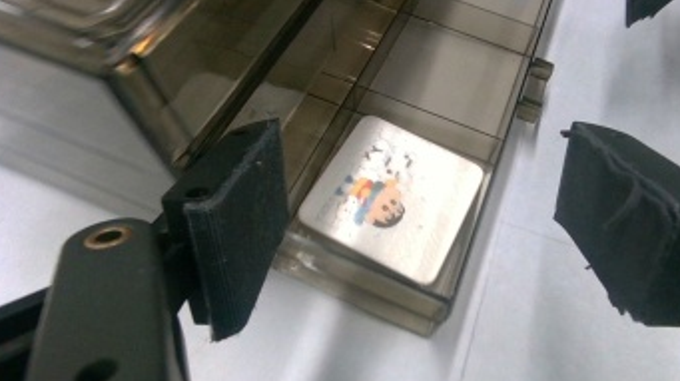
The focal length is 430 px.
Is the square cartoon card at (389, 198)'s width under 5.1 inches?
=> yes
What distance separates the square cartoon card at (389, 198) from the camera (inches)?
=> approximately 7 inches
